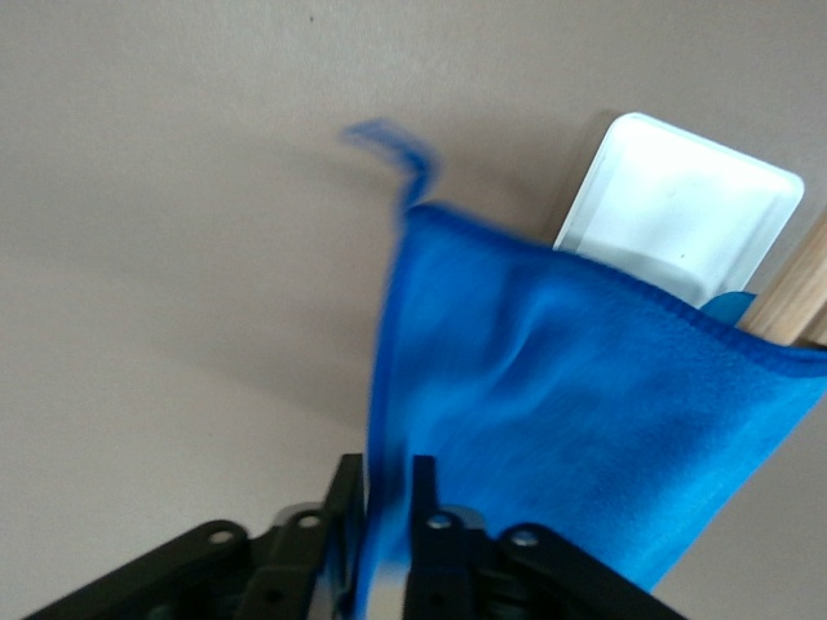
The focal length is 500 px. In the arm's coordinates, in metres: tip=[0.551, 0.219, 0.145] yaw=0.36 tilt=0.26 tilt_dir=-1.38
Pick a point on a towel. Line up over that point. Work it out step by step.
Towel: pixel (582, 428)
Spot straight below the gripper: (386, 504)
Offset right in the picture ≈ 0.078 m
Offset up in the picture ≈ -0.004 m
Picture right, in the arm's axes = (cos(yaw), sin(yaw)) = (cos(0.36), sin(0.36)) = (0.936, 0.352)
Picture up, in the arm's axes = (-sin(yaw), cos(yaw)) = (-0.352, 0.936)
Move = offset right × picture right + offset up × picture up = 0.078 × (0.936, 0.352) + (-0.004) × (-0.352, 0.936) = (0.074, 0.024) m
New position = tip + move = (0.551, 0.219) + (0.074, 0.024) = (0.625, 0.243) m
Distance to move = √(0.074² + 0.024²) = 0.078 m
Lined up to begin with (within 0.02 m)? 0.078 ≥ 0.02, so no
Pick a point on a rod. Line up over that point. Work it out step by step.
Rod: pixel (795, 277)
Spot straight below the gripper: (386, 504)
Offset right in the picture ≈ 0.155 m
Offset up in the picture ≈ 0.060 m
Picture right, in the arm's axes = (cos(yaw), sin(yaw)) = (cos(0.36), sin(0.36)) = (0.936, 0.352)
Picture up, in the arm's axes = (-sin(yaw), cos(yaw)) = (-0.352, 0.936)
Move = offset right × picture right + offset up × picture up = 0.155 × (0.936, 0.352) + 0.060 × (-0.352, 0.936) = (0.124, 0.111) m
New position = tip + move = (0.551, 0.219) + (0.124, 0.111) = (0.675, 0.330) m
Distance to move = √(0.124² + 0.111²) = 0.166 m
Lined up to begin with (within 0.02 m)? 0.166 ≥ 0.02, so no
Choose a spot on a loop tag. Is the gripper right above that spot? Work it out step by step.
Loop tag: pixel (394, 147)
Spot straight below the gripper: (386, 504)
Offset right in the picture ≈ -0.006 m
Offset up in the picture ≈ 0.108 m
Picture right, in the arm's axes = (cos(yaw), sin(yaw)) = (cos(0.36), sin(0.36)) = (0.936, 0.352)
Picture up, in the arm's axes = (-sin(yaw), cos(yaw)) = (-0.352, 0.936)
Move = offset right × picture right + offset up × picture up = -0.006 × (0.936, 0.352) + 0.108 × (-0.352, 0.936) = (-0.044, 0.099) m
New position = tip + move = (0.551, 0.219) + (-0.044, 0.099) = (0.507, 0.318) m
Distance to move = √((-0.044)² + 0.099²) = 0.108 m
Lined up (within 0.02 m)? 0.108 ≥ 0.02, so no
